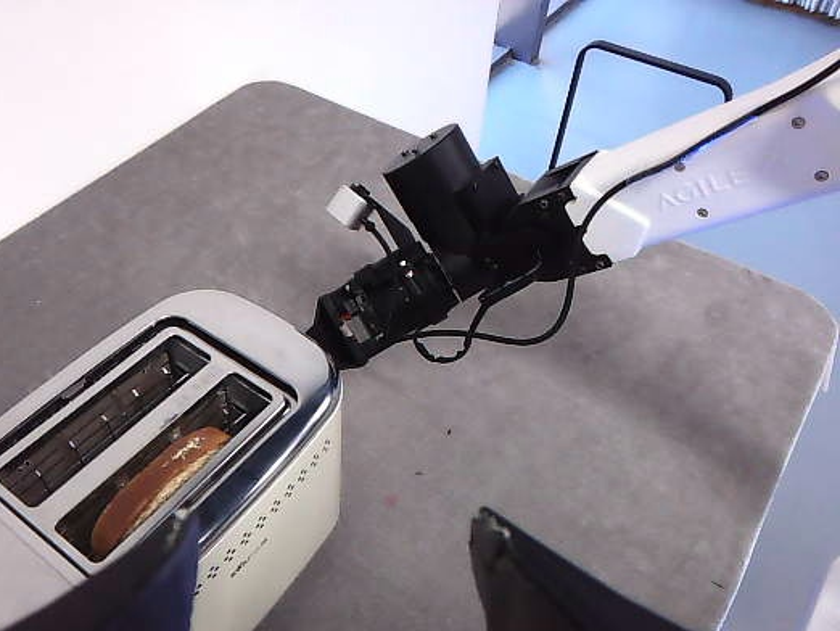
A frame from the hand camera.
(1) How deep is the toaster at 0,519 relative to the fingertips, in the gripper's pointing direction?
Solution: 24.2 cm
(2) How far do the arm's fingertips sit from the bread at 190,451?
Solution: 31.6 cm
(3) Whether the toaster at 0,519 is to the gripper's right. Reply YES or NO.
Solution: NO
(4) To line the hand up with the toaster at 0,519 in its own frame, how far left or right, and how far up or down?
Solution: left: 18.3 cm, down: 13.5 cm
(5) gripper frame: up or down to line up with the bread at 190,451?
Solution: down
